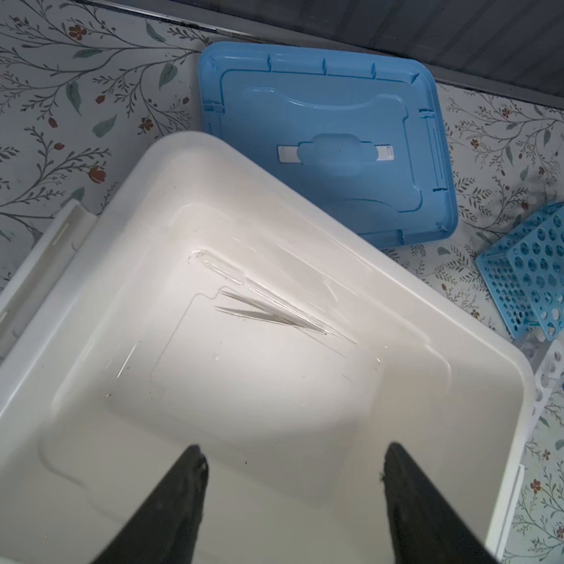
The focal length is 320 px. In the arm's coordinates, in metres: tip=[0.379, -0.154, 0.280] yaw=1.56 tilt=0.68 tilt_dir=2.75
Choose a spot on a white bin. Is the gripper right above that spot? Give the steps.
White bin: at (224, 327)
Going straight down, the gripper lands at: (218, 370)
Error right in the image ≈ 0.006 m
Error up in the image ≈ 0.044 m
Image right, in the arm's axes = (cos(yaw), sin(yaw)) = (cos(1.56), sin(1.56)) = (0.011, 1.000)
Image up, in the arm's axes = (-sin(yaw), cos(yaw)) = (-1.000, 0.011)
Move = error right · image right + error up · image up = 0.006 · (0.011, 1.000) + 0.044 · (-1.000, 0.011) = (-0.044, 0.006) m
Target = tip + move = (0.379, -0.154) + (-0.044, 0.006) = (0.335, -0.148) m
Distance to move = √((-0.044)² + 0.006²) = 0.044 m
Lined up (within 0.02 m)? 0.044 ≥ 0.02, so no
